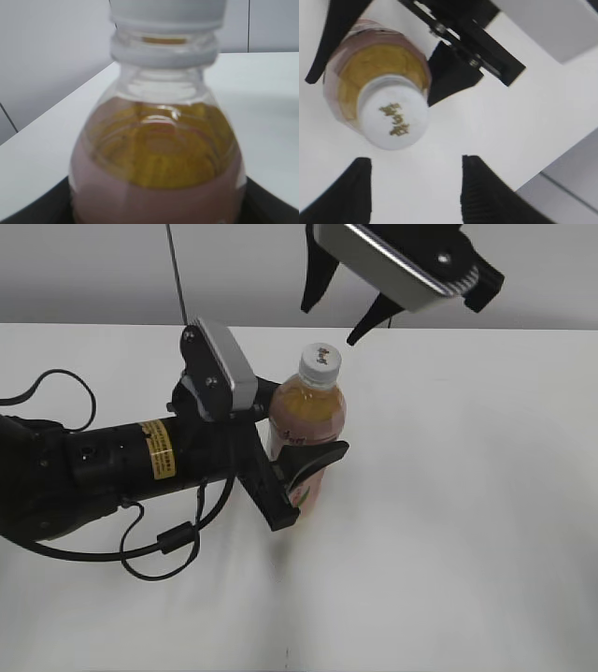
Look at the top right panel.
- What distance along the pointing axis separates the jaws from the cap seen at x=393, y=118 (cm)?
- 3.3 cm
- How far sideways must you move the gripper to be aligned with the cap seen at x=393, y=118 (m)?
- left: 0.011 m
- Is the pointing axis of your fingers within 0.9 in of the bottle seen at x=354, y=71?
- no
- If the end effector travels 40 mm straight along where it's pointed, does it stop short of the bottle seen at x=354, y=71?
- yes
